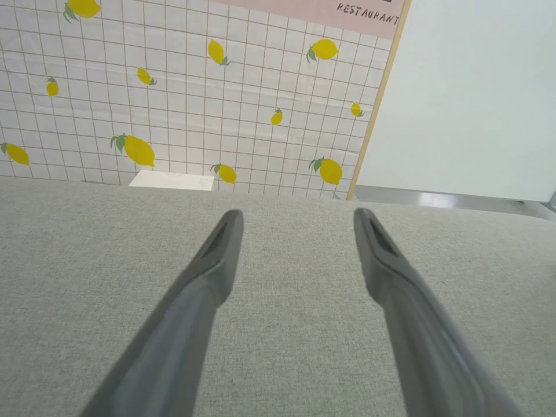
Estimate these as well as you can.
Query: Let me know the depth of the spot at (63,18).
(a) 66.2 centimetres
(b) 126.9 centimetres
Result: a
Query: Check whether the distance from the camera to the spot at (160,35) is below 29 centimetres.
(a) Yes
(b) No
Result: b
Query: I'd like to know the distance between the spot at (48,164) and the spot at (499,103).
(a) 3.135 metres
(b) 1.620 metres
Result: b
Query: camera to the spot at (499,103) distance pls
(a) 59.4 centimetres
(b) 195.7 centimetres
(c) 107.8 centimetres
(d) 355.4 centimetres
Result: c
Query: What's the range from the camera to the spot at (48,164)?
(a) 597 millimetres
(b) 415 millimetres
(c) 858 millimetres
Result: c
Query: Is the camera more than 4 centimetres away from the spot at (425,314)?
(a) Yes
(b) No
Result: a
